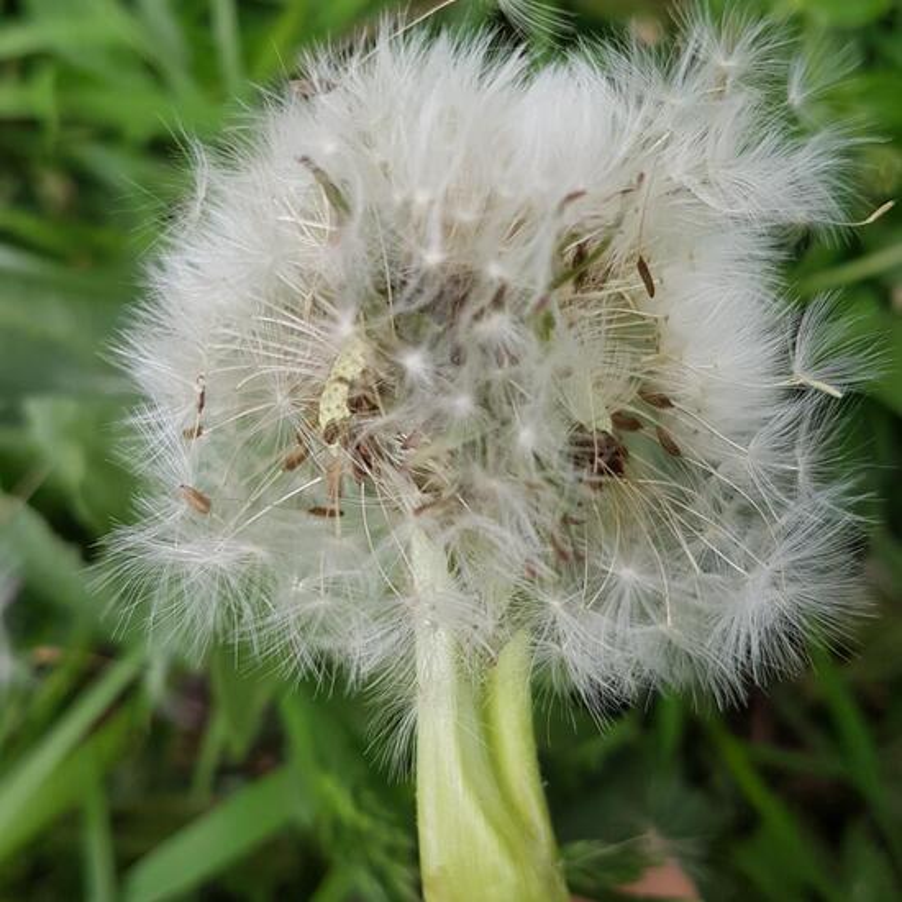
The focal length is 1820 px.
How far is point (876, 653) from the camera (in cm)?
16.4
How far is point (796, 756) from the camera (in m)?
0.168
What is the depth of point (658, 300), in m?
0.127
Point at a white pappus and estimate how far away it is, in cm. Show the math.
Pixel: (502, 366)
Endpoints: (135, 445), (824, 307)
Size in the image = sqrt((824 - 135)^2 + (445 - 307)^2) = 703 px
Actual size: about 4.9 cm
Distance = focal length * actual size / size in the image = 1820 * 4.9 / 703 = 12.7 cm
